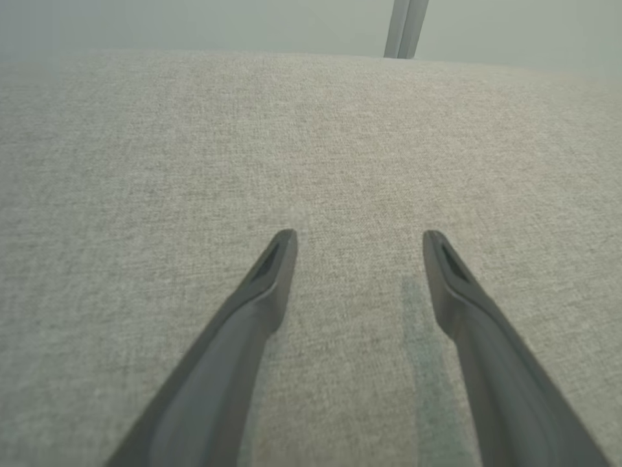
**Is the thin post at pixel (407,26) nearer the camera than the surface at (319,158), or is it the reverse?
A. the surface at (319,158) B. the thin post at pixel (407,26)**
A. the surface at (319,158)

